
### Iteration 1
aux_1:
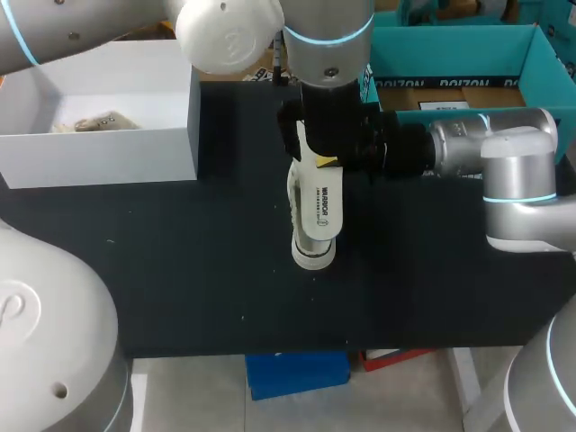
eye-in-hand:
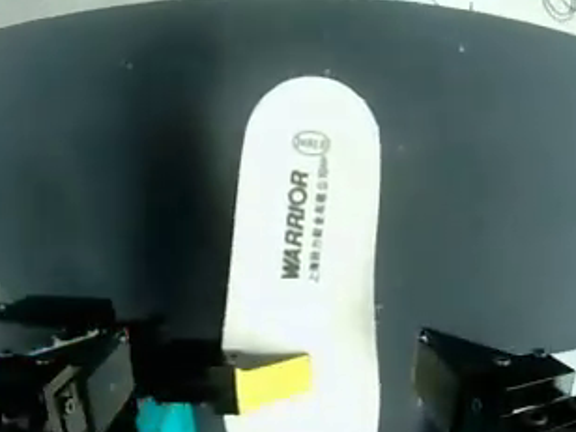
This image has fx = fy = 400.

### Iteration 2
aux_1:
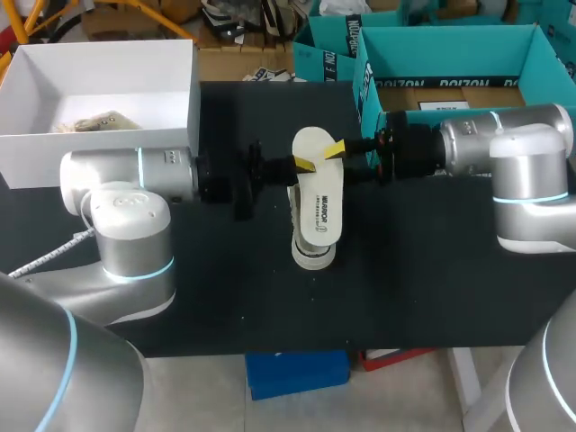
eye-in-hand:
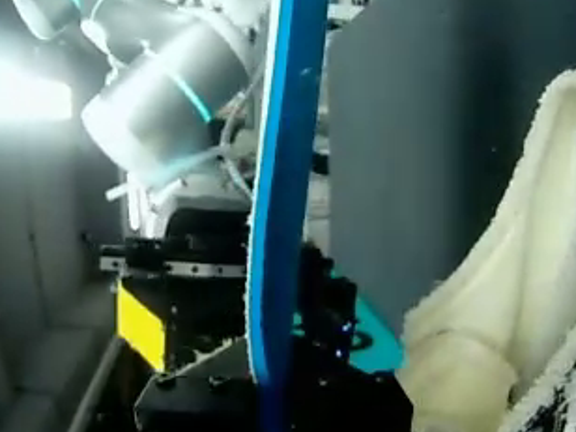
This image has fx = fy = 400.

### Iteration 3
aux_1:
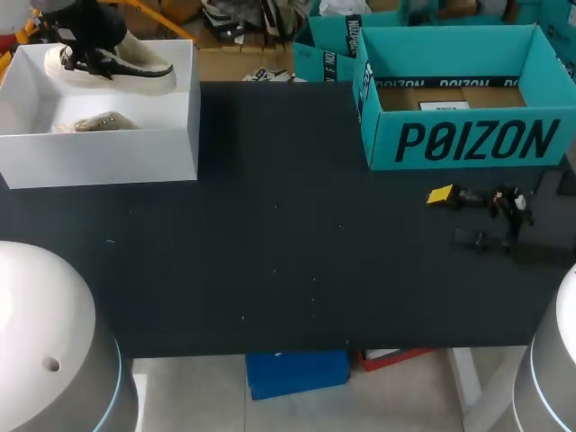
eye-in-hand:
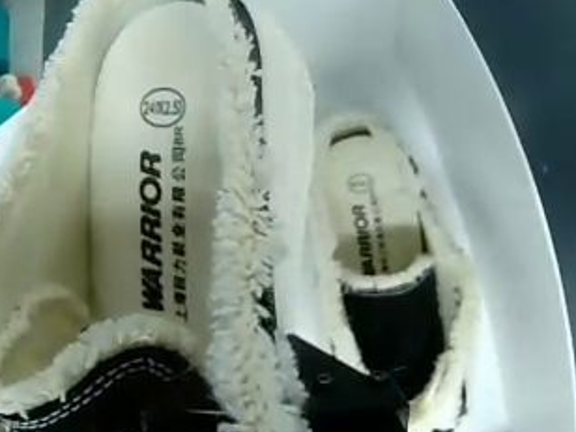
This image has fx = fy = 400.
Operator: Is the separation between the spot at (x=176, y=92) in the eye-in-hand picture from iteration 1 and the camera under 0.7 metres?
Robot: Yes
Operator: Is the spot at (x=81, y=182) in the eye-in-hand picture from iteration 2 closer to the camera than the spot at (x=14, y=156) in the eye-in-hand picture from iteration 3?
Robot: No
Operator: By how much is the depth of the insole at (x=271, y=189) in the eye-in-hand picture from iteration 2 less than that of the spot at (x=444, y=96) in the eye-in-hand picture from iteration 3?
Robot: 0.135 metres
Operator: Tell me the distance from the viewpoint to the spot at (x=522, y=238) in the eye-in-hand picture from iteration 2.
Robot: 0.154 metres
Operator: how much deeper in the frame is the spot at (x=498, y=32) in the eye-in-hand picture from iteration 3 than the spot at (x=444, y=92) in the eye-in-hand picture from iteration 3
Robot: 0.058 metres
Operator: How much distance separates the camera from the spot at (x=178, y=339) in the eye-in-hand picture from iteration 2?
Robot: 0.243 metres
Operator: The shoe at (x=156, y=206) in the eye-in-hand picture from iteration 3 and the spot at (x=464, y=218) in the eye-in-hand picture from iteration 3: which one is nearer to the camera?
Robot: The shoe at (x=156, y=206) in the eye-in-hand picture from iteration 3
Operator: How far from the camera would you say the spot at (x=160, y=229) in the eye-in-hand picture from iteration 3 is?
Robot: 0.109 metres
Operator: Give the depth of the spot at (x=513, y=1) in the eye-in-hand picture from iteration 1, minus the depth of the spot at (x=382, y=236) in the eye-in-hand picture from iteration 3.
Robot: 0.717 metres
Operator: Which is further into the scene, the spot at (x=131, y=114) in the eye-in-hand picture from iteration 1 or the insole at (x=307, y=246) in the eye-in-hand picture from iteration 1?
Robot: The spot at (x=131, y=114) in the eye-in-hand picture from iteration 1
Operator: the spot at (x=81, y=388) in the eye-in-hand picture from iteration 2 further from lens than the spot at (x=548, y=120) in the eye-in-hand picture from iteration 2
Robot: Yes
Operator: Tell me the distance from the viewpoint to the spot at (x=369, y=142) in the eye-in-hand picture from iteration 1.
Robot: 0.181 metres
